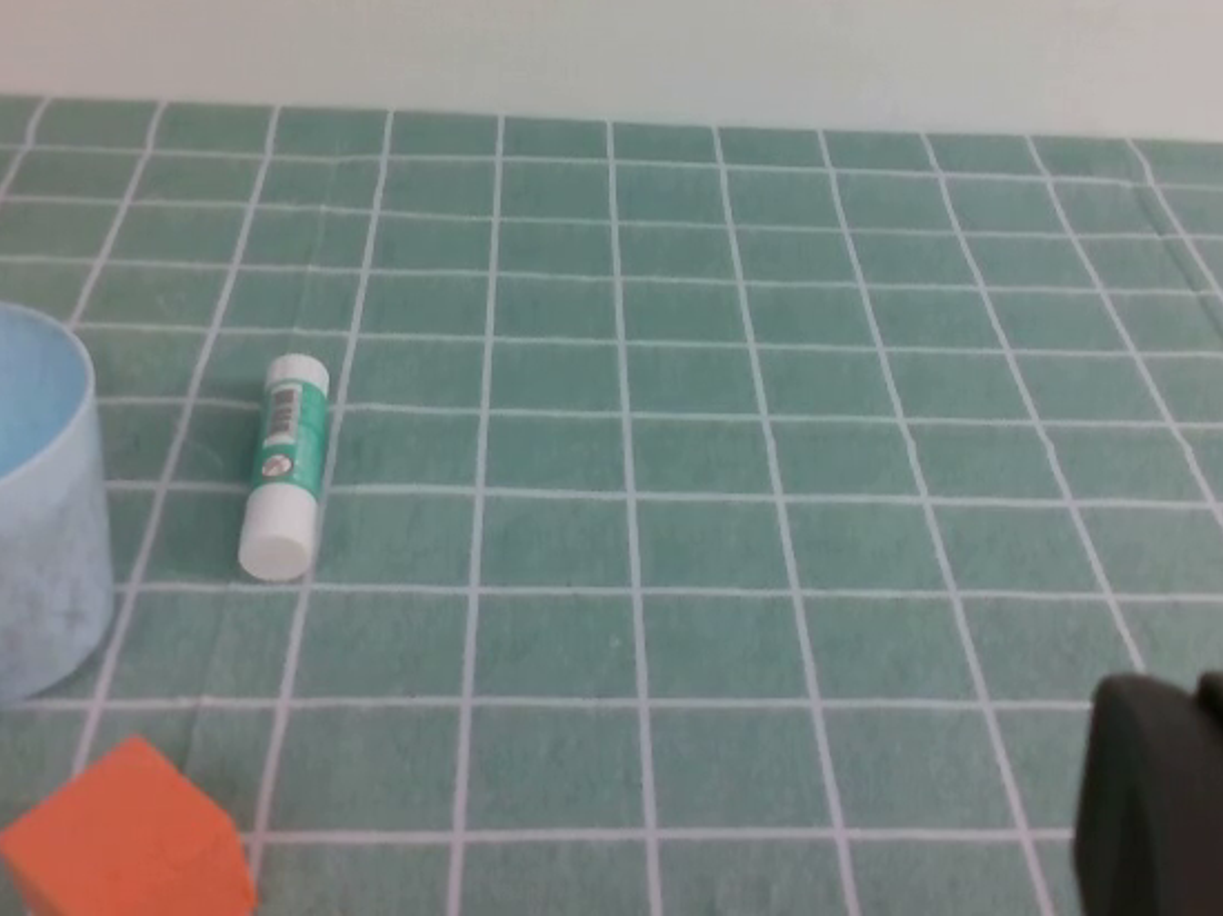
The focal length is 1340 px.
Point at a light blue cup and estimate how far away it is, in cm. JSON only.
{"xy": [10, 519], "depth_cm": 30.6}
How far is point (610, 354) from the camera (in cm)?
48.5
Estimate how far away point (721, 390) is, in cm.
47.5
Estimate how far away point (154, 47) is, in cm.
58.3
